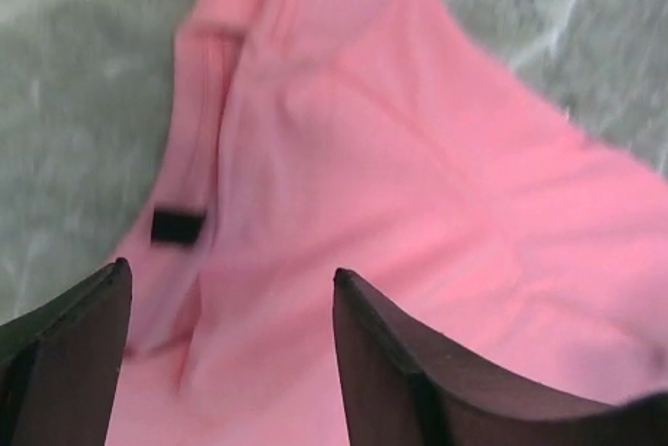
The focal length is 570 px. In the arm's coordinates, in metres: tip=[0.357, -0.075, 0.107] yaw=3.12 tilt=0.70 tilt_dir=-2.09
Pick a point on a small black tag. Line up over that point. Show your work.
Small black tag: pixel (173, 225)
Going straight down, the gripper lands at: (156, 194)
Offset right in the image ≈ 0.005 m
Offset up in the image ≈ -0.013 m
Image right, in the arm's axes = (cos(yaw), sin(yaw)) = (cos(3.12), sin(3.12)) = (-1.000, 0.022)
Image up, in the arm's axes = (-sin(yaw), cos(yaw)) = (-0.022, -1.000)
Move = offset right · image right + offset up · image up = 0.005 · (-1.000, 0.022) + (-0.013) · (-0.022, -1.000) = (-0.005, 0.013) m
Goal = tip + move = (0.357, -0.075) + (-0.005, 0.013) = (0.352, -0.062) m
Distance to move = √((-0.005)² + 0.013²) = 0.014 m
Already lined up (within 0.02 m)? 0.014 < 0.02, so yes
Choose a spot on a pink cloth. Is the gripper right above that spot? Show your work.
Pink cloth: pixel (347, 134)
Going straight down, the gripper lands at: (156, 194)
Offset right in the image ≈ 0.088 m
Offset up in the image ≈ 0.021 m
Image right, in the arm's axes = (cos(yaw), sin(yaw)) = (cos(3.12), sin(3.12)) = (-1.000, 0.022)
Image up, in the arm's axes = (-sin(yaw), cos(yaw)) = (-0.022, -1.000)
Move = offset right · image right + offset up · image up = 0.088 · (-1.000, 0.022) + 0.021 · (-0.022, -1.000) = (-0.088, -0.019) m
Goal = tip + move = (0.357, -0.075) + (-0.088, -0.019) = (0.269, -0.094) m
Distance to move = √((-0.088)² + (-0.019)²) = 0.090 m
Lined up (within 0.02 m)? 0.090 ≥ 0.02, so no
